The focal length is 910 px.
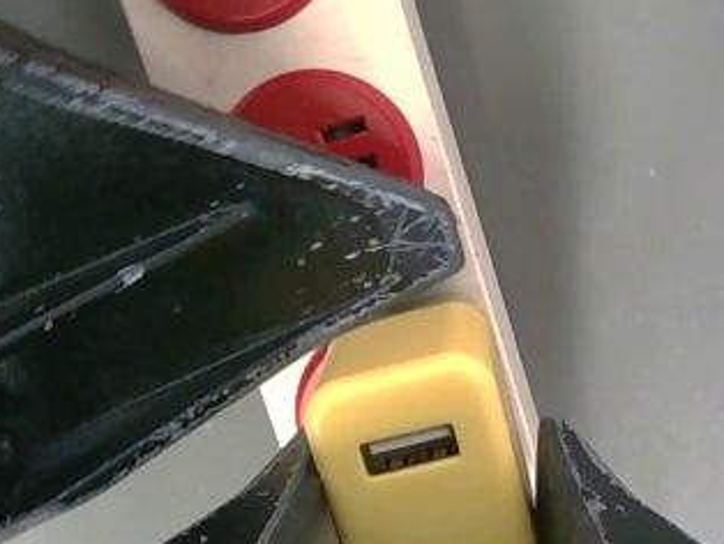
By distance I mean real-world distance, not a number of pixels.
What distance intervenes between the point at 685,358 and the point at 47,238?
0.12 m

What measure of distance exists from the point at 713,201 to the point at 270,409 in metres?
0.10

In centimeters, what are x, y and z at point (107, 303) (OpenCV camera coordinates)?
(-3.5, 0.4, 12.8)

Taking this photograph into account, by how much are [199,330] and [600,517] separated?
0.07 m

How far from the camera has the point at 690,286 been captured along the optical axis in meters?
0.18

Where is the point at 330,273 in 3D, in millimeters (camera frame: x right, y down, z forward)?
(-4, 0, 140)

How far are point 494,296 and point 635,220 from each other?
3.4 centimetres

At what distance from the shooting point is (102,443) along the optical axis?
0.13 m

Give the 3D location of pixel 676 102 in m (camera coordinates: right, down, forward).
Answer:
(0.062, -0.033, 0.173)

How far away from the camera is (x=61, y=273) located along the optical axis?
126 mm

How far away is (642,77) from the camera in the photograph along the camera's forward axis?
174 mm

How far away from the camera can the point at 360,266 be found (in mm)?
142

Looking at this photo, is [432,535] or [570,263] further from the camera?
[570,263]

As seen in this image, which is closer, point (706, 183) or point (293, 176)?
point (293, 176)

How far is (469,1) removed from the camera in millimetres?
178

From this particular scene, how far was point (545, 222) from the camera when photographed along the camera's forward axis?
0.599ft

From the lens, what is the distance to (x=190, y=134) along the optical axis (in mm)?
129

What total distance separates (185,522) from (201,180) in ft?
0.36

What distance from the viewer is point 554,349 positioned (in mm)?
187
